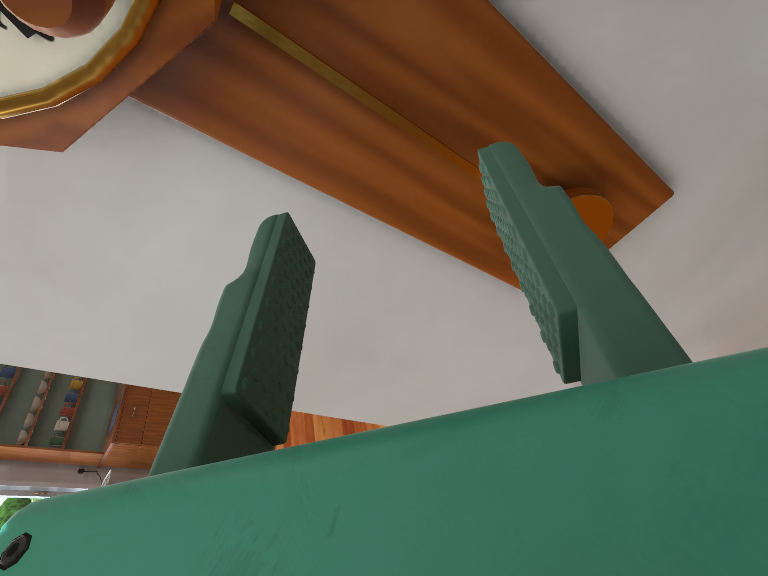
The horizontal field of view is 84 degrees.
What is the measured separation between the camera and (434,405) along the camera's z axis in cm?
61.1

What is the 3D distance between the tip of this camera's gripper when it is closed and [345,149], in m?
0.167

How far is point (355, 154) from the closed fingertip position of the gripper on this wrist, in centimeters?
16.9

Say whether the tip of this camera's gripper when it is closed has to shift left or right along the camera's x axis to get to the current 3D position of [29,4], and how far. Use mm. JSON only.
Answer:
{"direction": "left", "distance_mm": 89}

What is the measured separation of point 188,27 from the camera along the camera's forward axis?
0.568 ft

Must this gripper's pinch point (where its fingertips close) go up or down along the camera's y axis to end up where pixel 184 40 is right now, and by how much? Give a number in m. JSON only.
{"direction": "up", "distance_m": 0.073}

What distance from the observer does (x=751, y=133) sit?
0.382m

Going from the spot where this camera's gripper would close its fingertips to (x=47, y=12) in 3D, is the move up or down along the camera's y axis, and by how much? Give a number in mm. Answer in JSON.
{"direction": "up", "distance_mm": 39}

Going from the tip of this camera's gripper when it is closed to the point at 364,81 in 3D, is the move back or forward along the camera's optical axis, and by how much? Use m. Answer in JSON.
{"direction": "forward", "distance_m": 0.122}

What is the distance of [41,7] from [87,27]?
11 millimetres

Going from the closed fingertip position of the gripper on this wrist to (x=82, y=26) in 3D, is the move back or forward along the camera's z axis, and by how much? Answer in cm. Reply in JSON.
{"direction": "back", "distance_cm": 3.0}

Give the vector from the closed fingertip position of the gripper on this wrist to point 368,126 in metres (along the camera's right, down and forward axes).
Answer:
(-0.012, -0.079, 0.143)

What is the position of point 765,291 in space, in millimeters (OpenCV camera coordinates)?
(529, 5, 586)

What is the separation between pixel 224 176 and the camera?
304 mm

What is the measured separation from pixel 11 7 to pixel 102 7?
2.0 cm

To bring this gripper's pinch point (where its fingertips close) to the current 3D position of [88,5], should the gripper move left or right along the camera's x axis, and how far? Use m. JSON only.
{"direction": "left", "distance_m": 0.078}

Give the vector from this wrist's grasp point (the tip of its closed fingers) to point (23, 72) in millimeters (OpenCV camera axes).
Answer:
(-148, -57, 28)

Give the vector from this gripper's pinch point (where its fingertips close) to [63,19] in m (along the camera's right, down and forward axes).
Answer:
(-0.083, -0.038, -0.036)

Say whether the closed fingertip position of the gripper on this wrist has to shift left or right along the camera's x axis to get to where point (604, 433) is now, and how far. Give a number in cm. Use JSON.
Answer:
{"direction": "right", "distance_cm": 2.0}
